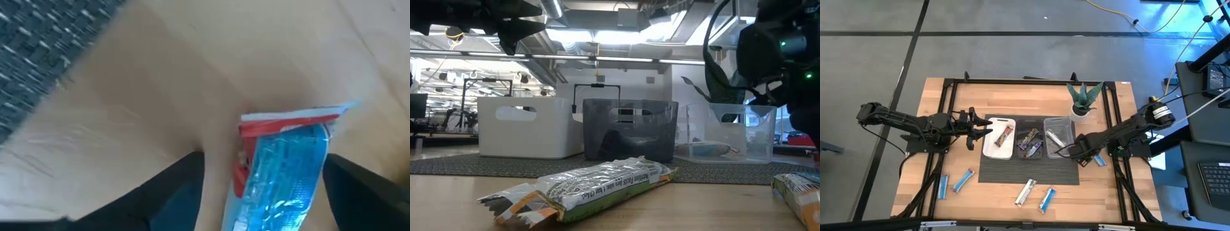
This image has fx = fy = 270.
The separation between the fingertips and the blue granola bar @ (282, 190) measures 1.1 cm.
